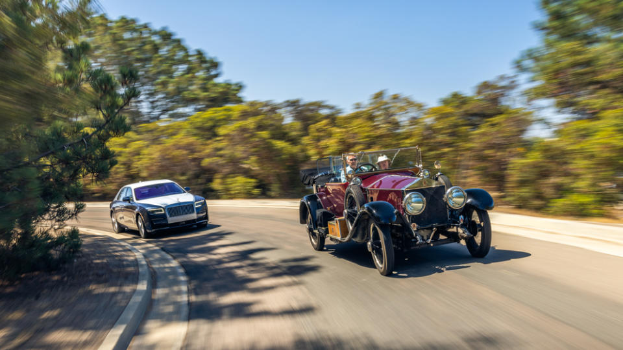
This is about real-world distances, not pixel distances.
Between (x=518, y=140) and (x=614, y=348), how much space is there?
9.05 meters

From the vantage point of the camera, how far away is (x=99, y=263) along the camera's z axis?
7809 millimetres

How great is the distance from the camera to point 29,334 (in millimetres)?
4344

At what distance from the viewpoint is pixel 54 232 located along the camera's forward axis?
756 cm

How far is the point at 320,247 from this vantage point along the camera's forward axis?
27.3 feet

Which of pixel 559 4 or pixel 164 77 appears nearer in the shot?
pixel 559 4

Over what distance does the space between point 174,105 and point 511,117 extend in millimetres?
27371

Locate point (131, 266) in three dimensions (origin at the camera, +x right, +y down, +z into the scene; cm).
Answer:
(-304, 155, 752)

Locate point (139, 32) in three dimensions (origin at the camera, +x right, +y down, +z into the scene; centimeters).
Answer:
(-1314, -1091, 3397)

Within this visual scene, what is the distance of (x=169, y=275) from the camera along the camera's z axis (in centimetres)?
716

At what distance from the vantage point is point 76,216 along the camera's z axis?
8.01 m

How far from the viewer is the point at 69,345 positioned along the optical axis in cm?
401

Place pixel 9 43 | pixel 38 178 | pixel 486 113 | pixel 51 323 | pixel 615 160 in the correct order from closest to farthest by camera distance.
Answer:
pixel 9 43 < pixel 51 323 < pixel 38 178 < pixel 615 160 < pixel 486 113

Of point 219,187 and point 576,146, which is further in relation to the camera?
point 219,187

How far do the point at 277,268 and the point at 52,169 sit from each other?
3.98 m

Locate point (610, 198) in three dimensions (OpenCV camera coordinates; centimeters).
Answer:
(600, 46, 892)

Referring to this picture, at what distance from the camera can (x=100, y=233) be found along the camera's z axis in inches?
513

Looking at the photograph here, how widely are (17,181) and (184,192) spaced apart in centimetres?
805

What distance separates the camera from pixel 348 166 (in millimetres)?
7895

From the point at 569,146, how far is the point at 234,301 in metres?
7.87

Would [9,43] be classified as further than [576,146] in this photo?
No

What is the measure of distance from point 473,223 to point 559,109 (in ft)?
18.8

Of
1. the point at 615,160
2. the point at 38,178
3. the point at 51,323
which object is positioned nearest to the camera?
the point at 51,323
